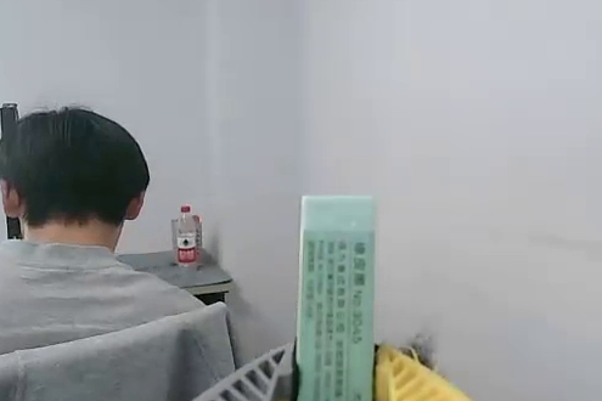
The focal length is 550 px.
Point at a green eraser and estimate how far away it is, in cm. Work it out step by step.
Position in the image: (335, 338)
Edge pixels: (297, 341), (372, 342)
Size in pixels = √((372 − 297)² + (342 − 341)²) = 75 px
Actual size ≈ 1.9 cm
Distance from the camera = focal length × actual size / size in pixels = 550 × 1.9 / 75 = 13.9 cm
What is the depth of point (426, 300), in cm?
133.1
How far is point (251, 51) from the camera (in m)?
1.889
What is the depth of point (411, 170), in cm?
138.9
